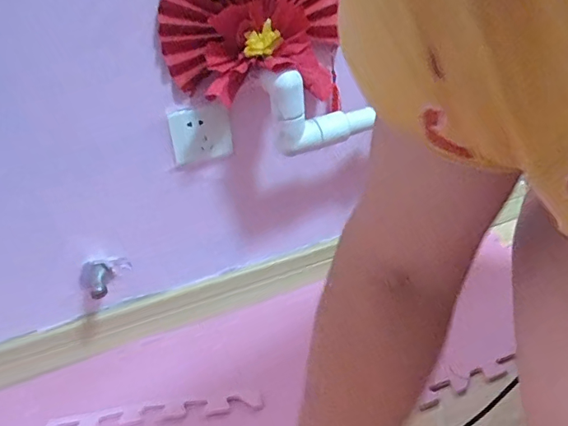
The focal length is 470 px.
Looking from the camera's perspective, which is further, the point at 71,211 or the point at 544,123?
the point at 71,211

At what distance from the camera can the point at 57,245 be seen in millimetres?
681

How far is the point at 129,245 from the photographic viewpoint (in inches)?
27.68

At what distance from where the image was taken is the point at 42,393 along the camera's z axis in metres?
0.679

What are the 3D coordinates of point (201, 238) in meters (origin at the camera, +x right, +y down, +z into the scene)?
(-0.131, 0.040, 0.738)

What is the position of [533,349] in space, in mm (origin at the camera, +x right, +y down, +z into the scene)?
(137, 75, 259)

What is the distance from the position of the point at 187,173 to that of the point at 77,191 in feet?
0.511

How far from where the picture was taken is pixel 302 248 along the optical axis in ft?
2.634

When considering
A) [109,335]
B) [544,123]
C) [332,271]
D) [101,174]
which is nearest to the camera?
[544,123]

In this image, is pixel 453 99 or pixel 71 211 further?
pixel 71 211

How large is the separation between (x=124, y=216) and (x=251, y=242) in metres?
0.204

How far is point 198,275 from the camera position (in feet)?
2.496

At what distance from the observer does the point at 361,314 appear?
0.340 metres

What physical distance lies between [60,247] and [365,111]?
1.574 feet

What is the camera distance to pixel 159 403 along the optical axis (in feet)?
2.025

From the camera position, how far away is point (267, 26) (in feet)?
1.945

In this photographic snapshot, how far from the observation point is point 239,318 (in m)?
0.770

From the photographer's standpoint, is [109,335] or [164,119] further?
[109,335]

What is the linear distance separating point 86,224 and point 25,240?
9.3 cm

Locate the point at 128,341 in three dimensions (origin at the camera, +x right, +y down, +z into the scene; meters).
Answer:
(-0.251, 0.209, 0.742)

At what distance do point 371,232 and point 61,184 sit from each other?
0.490 meters

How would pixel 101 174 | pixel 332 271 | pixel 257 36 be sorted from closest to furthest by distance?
pixel 332 271 → pixel 257 36 → pixel 101 174

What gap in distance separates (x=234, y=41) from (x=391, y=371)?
1.442ft
